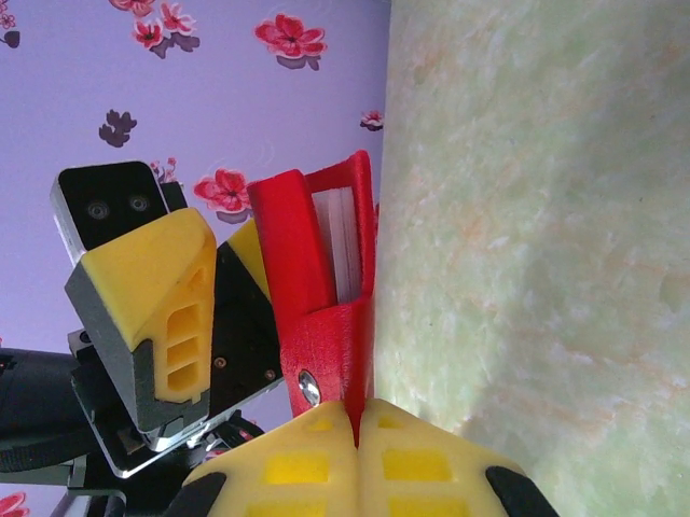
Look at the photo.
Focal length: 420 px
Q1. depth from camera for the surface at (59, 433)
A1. 20.7 cm

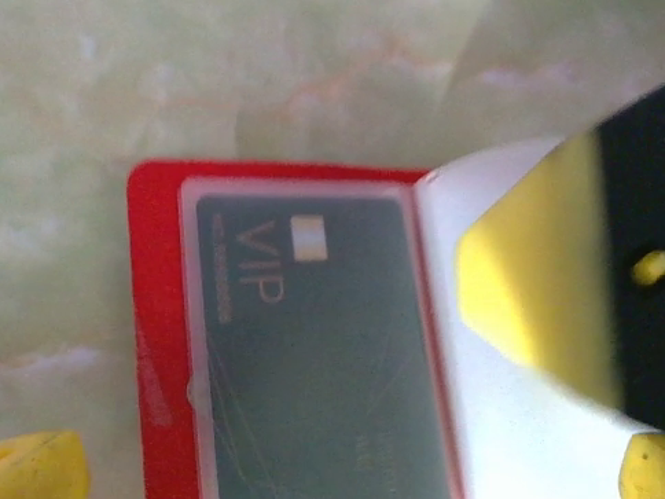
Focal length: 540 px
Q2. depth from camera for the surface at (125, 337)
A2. 12.7 cm

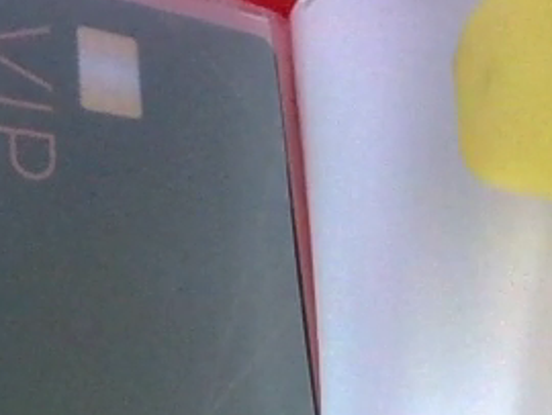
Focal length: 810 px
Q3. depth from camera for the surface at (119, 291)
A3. 8.8 cm

